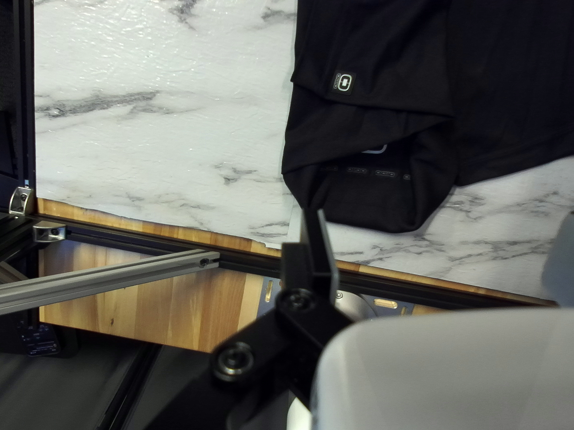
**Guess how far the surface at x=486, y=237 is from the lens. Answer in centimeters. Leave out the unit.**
49.2

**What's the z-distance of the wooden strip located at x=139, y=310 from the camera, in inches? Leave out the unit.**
21.4

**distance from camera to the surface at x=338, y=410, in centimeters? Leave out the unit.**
6.6

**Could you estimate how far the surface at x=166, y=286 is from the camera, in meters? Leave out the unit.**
0.530

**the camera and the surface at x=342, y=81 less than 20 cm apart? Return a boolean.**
False

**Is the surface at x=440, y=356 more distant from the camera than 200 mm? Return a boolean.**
False

